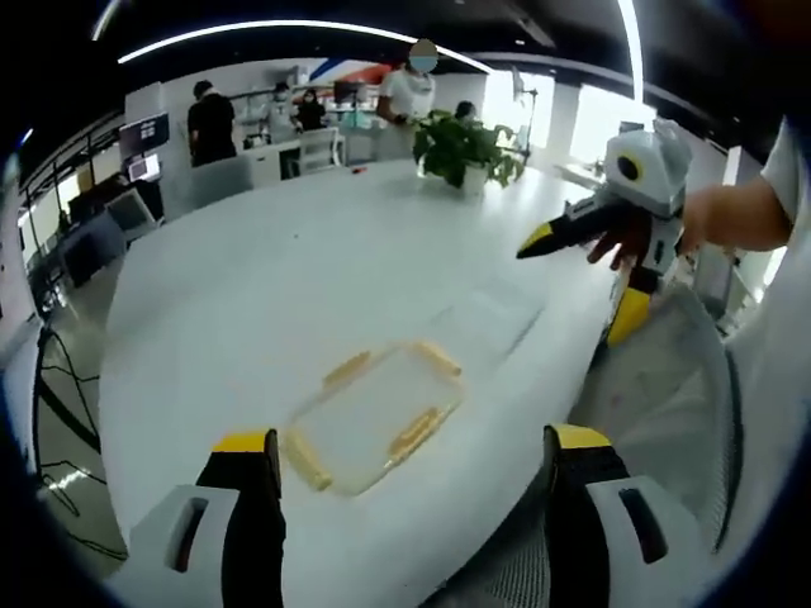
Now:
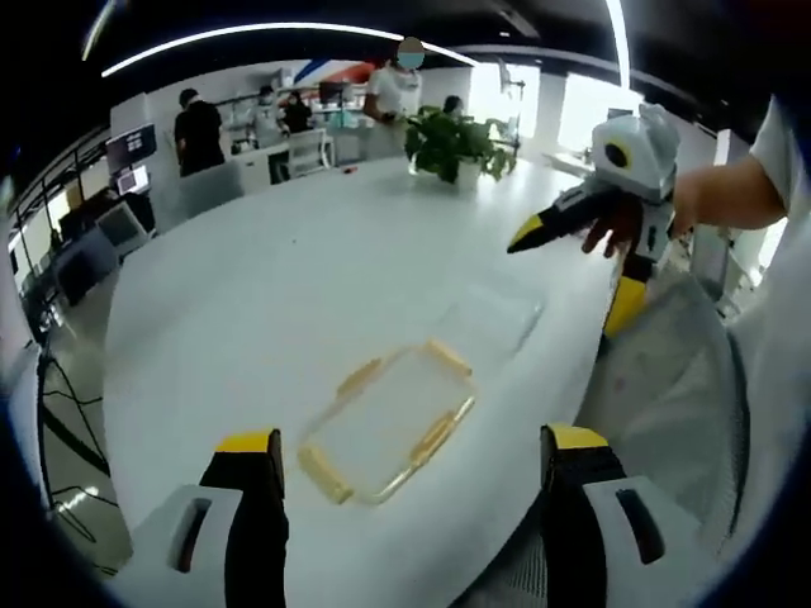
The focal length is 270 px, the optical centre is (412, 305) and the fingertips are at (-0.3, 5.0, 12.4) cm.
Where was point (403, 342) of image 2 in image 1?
[394, 339]
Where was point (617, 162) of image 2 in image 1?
[629, 175]
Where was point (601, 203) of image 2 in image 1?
[611, 215]
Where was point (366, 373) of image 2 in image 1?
[355, 366]
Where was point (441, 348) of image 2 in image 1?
[432, 349]
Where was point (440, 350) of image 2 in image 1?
[431, 351]
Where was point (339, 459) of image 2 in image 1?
[322, 448]
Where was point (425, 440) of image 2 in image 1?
[405, 435]
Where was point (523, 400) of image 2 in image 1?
[511, 402]
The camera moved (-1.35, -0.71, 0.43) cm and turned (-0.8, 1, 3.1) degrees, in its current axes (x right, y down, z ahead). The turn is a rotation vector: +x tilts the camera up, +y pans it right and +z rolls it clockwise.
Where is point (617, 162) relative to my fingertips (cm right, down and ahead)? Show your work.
In image 1: (629, 175)
Lens distortion: too large to triangulate
Depth by eye ≈ 15.4 cm
Right of the camera ≈ 17.4 cm
Down from the camera ≈ -12.0 cm
From the fingertips = (right, down, depth) - fingertips = (17.4, -12.0, 15.4) - (-0.3, 5.0, 12.4) = (17.7, -17.0, 3.0) cm
Would closing now pinch that exact spot? no
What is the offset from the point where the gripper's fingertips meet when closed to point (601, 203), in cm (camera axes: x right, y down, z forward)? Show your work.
In image 1: (611, 215)
Lens distortion: too large to triangulate
Depth by eye ≈ 19.9 cm
Right of the camera ≈ 18.1 cm
Down from the camera ≈ -9.8 cm
From the fingertips = (right, down, depth) - fingertips = (18.1, -9.8, 19.9) - (-0.3, 5.0, 12.4) = (18.4, -14.8, 7.5) cm
Would closing now pinch that exact spot? no
